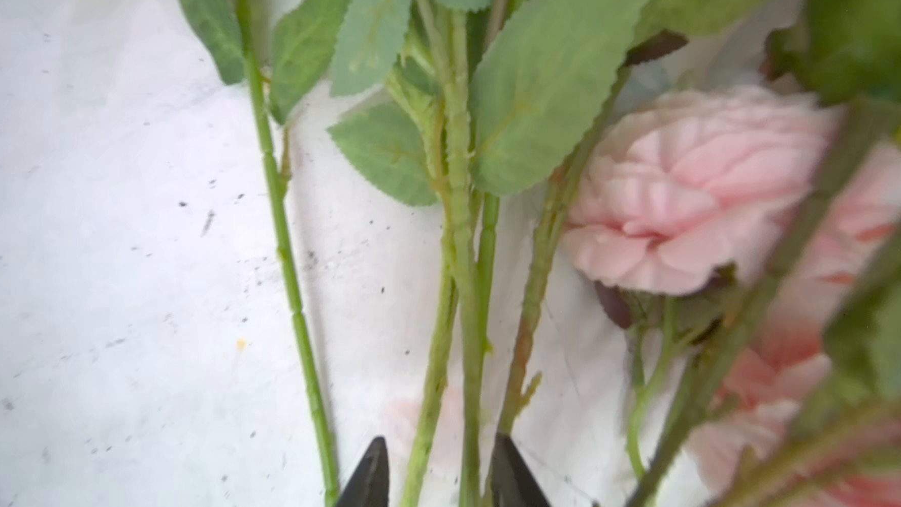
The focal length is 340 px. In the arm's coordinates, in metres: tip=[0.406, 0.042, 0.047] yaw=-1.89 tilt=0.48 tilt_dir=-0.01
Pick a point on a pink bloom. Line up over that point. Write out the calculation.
Pink bloom: at (783, 361)
Where the gripper would land: (458, 397)
Error right in the image ≈ 0.083 m
Error up in the image ≈ 0.027 m
Image right, in the arm's axes = (cos(yaw), sin(yaw)) = (cos(-1.89), sin(-1.89)) = (-0.314, -0.949)
Image up, in the arm's axes = (-sin(yaw), cos(yaw)) = (0.949, -0.314)
Move = error right · image right + error up · image up = 0.083 · (-0.314, -0.949) + 0.027 · (0.949, -0.314) = (0.000, -0.087) m
Goal = tip + move = (0.406, 0.042) + (0.000, -0.087) = (0.406, -0.045) m
Length of the move = √(0.000² + (-0.087)²) = 0.087 m
Lined up to begin with (within 0.02 m)? 0.087 ≥ 0.02, so no
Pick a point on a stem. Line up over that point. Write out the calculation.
Stem: at (275, 188)
Where the gripper would land: (458, 397)
Error right in the image ≈ -0.069 m
Error up in the image ≈ 0.074 m
Image right, in the arm's axes = (cos(yaw), sin(yaw)) = (cos(-1.89), sin(-1.89)) = (-0.314, -0.949)
Image up, in the arm's axes = (-sin(yaw), cos(yaw)) = (0.949, -0.314)
Move = error right · image right + error up · image up = -0.069 · (-0.314, -0.949) + 0.074 · (0.949, -0.314) = (0.092, 0.042) m
Goal = tip + move = (0.406, 0.042) + (0.092, 0.042) = (0.498, 0.084) m
Length of the move = √(0.092² + 0.042²) = 0.101 m
Lined up to begin with (within 0.02 m)? 0.101 ≥ 0.02, so no
